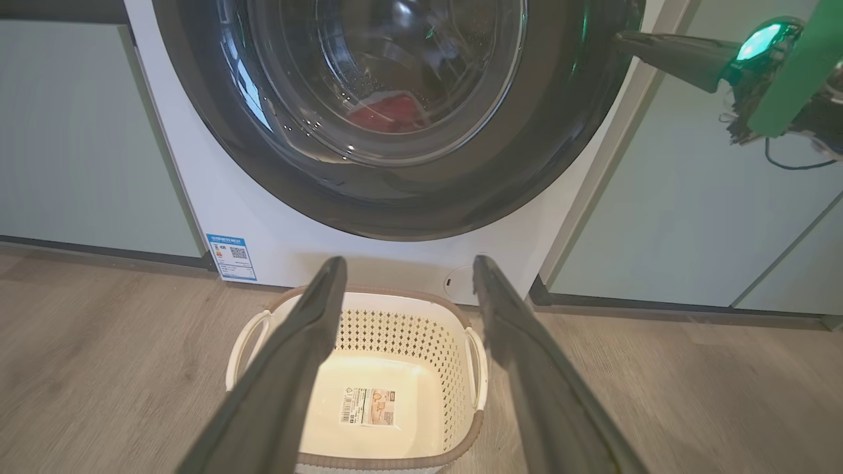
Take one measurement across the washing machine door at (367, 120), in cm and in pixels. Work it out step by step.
True size ≈ 48.2 cm
Endpoints: (203, 120), (602, 120)
Size in the image = 602 - 203 = 399 px
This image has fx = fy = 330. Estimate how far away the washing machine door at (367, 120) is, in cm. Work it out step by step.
Depth = focal length · true size / size in the image = 330 · 48.2 / 399 = 39.9 cm
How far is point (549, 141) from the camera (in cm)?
39.7
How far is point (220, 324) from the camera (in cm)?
61.6
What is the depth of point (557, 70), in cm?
35.7
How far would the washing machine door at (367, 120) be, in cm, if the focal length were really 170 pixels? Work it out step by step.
Depth = focal length · true size / size in the image = 170 · 48.2 / 399 = 20.5 cm
